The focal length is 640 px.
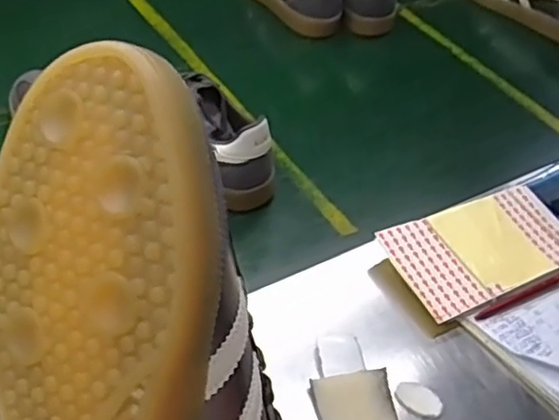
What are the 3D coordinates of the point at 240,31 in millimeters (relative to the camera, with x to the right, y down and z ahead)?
(-61, -268, 990)

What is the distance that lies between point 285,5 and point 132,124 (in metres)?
0.789

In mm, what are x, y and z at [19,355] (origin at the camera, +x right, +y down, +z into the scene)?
(-97, 54, 227)

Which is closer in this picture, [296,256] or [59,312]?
[59,312]

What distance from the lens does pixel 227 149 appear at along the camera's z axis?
0.634 m

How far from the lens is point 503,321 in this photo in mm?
568

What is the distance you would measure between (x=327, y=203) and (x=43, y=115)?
489 mm

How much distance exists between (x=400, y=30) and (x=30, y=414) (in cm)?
85.0

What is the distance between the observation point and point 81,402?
0.696 ft

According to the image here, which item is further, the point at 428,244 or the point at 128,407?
the point at 428,244

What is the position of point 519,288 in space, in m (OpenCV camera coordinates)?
(0.217, 0.073, 0.587)

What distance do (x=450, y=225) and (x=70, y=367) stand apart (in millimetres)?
471

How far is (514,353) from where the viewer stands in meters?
0.542

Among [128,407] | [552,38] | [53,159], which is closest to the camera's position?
[128,407]

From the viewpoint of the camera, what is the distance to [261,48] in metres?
0.984

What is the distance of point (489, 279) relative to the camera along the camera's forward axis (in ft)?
1.921

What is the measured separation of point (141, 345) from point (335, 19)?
0.816 meters

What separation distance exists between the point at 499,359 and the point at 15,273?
43.8 cm

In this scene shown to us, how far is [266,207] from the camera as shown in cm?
69.2

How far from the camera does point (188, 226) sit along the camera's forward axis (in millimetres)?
201

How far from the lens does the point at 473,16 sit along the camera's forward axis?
3.496 feet

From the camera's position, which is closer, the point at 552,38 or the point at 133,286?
the point at 133,286

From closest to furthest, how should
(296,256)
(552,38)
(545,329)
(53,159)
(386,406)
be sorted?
(53,159), (386,406), (545,329), (296,256), (552,38)
